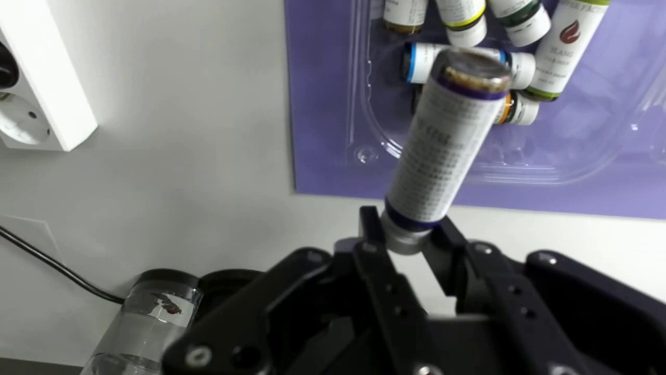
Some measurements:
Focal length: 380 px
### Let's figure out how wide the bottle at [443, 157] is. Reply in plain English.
The span of the bottle at [443, 157] from edge to edge is 23 millimeters.

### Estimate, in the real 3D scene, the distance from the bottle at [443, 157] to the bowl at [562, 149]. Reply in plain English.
The estimated distance from the bowl at [562, 149] to the bottle at [443, 157] is 206 millimeters.

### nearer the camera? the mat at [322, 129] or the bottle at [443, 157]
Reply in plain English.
Measured from the camera, the closer of the mat at [322, 129] and the bottle at [443, 157] is the bottle.

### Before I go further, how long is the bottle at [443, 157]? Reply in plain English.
In real life, the bottle at [443, 157] is about 81 millimeters long.

